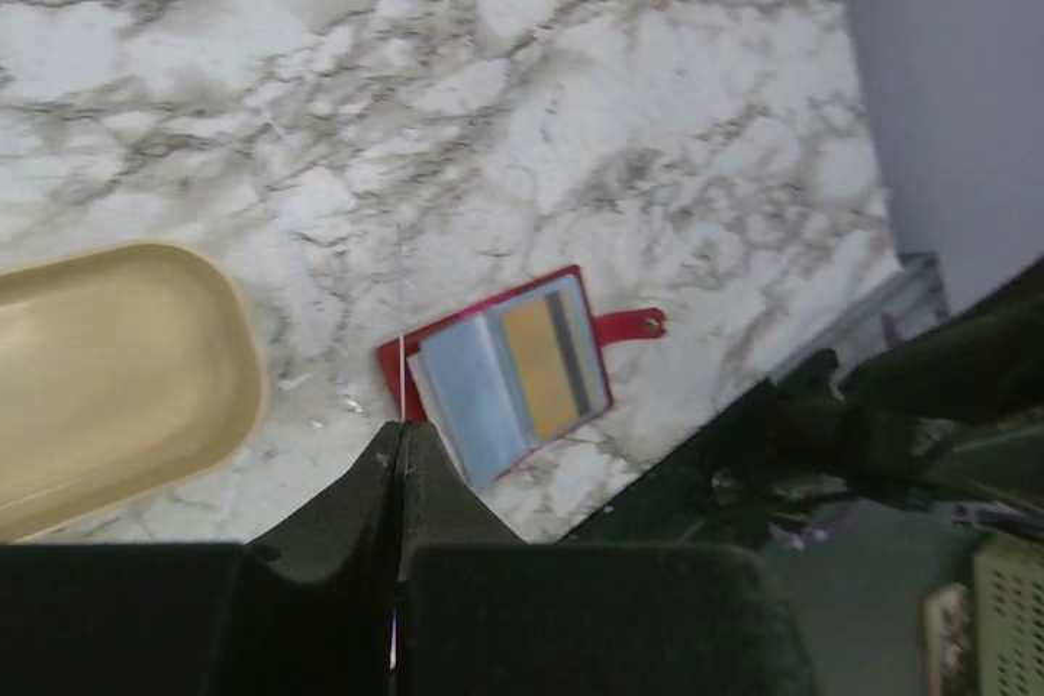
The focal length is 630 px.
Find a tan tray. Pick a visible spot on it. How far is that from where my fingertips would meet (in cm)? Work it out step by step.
Where the fingertips would meet: pixel (404, 434), depth ≈ 14.9 cm
Tan tray: pixel (84, 361), depth ≈ 28.1 cm
Ahead = object depth - fingertip depth = 28.1 - 14.9 = 13.2 cm
Right of the fingertips ≈ -15.1 cm
Down from the fingertips ≈ -1.6 cm
Total distance = √(ahead² + right² + down²) = √(13.2² + (-15.1)² + (-1.6)²) = 20.1 cm
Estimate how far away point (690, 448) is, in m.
0.486
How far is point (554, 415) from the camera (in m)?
0.402
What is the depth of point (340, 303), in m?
0.342
